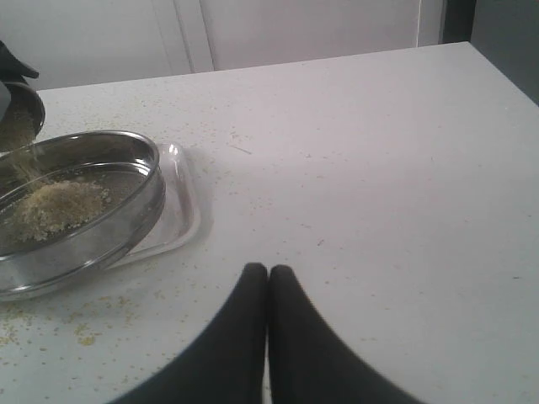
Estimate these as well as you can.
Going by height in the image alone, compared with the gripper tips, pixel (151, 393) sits lower.
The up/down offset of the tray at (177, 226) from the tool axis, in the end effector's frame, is 0.10 m down.
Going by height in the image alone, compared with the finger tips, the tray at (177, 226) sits higher.
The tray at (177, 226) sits 0.29 m from the gripper's fingertips.
